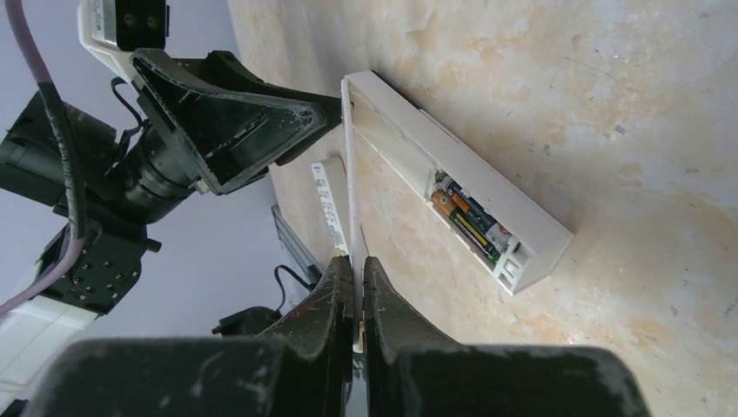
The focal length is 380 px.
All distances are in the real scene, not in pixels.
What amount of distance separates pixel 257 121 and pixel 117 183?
144 mm

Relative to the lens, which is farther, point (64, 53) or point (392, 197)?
point (64, 53)

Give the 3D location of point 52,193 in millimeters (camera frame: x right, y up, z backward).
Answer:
(-234, 13, -275)

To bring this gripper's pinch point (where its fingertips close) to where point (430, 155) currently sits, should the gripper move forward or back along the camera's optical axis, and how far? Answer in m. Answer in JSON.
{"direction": "forward", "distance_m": 0.024}

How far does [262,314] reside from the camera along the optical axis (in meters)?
0.47

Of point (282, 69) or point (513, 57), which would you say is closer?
point (513, 57)

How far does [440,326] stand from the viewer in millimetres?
269

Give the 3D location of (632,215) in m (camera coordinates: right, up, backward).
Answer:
(0.086, -0.002, -0.121)

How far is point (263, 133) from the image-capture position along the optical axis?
0.769 feet

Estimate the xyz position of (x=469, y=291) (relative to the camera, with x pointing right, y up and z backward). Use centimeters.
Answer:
(5.9, -4.7, -22.1)

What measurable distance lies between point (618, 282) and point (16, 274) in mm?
776

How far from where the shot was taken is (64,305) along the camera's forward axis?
0.30m

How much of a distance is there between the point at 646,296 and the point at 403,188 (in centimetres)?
15.1

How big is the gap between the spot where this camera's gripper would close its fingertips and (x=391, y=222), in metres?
0.14

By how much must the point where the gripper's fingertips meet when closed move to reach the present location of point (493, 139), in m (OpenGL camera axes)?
(0.059, 0.052, -0.016)

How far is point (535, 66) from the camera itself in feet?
0.44

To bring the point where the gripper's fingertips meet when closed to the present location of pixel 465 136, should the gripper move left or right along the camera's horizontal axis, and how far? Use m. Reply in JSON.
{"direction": "right", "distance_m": 0.050}

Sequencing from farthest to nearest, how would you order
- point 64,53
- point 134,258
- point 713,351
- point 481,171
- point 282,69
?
point 64,53 → point 282,69 → point 134,258 → point 481,171 → point 713,351

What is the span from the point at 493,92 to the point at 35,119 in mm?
290

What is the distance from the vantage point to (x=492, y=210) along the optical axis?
0.15m

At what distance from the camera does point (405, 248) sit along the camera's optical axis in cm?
28.0

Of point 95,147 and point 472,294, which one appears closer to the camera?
point 472,294

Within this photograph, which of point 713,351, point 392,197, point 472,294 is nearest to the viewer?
point 713,351

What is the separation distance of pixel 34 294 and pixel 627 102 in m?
0.39

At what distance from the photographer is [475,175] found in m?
0.16

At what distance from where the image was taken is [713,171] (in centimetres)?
9.8

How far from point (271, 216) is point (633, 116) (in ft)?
2.30
